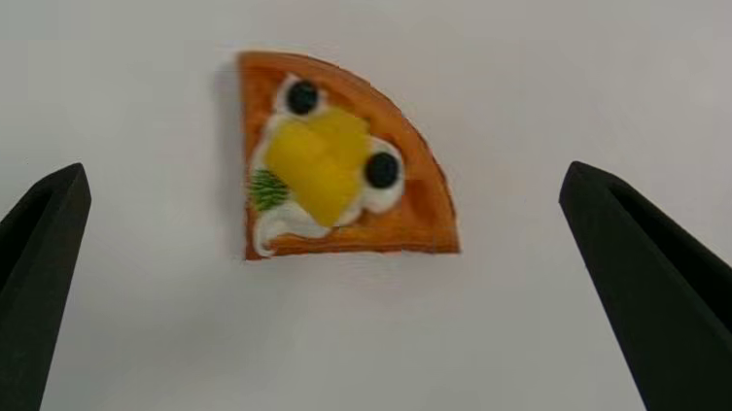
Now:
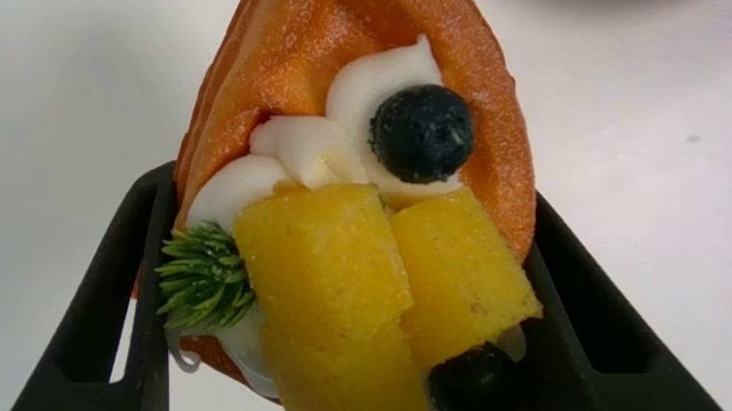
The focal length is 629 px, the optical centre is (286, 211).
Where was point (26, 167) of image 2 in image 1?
hidden
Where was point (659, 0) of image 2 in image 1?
out of view
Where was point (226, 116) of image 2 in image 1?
moved
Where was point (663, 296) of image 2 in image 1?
out of view
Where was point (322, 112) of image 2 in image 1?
moved
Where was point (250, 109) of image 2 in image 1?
moved
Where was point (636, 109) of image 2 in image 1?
out of view
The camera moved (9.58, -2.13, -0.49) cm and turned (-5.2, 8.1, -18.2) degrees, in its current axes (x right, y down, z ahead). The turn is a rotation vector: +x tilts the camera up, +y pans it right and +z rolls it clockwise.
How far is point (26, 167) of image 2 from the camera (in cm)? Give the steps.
Same point in image 1: hidden, so can't triangulate
Depth ≈ 28.2 cm
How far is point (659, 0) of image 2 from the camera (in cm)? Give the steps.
Same point in image 1: out of view, so can't triangulate
Depth ≈ 25.3 cm
